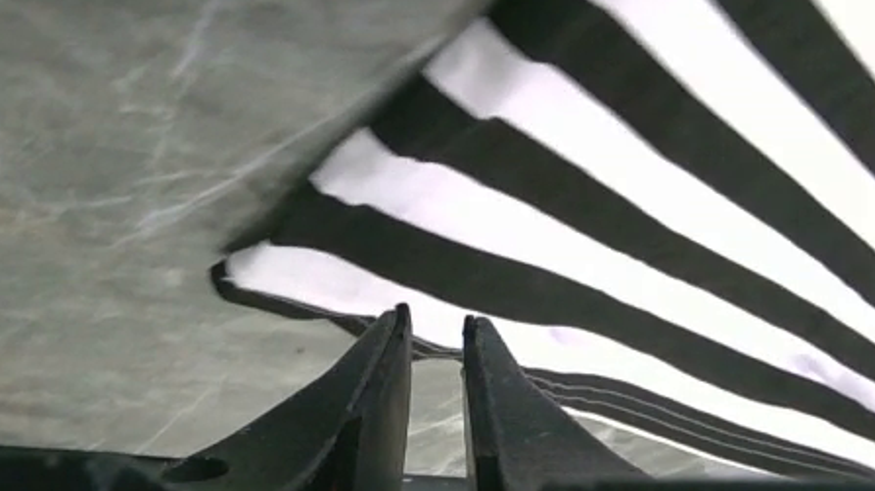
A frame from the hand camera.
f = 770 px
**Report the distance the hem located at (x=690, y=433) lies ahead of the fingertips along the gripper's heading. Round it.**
About 9 cm

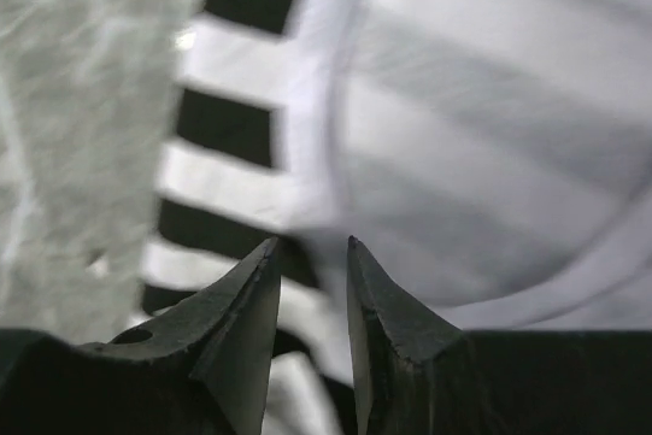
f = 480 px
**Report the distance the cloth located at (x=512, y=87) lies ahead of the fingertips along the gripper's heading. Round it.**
About 2 cm

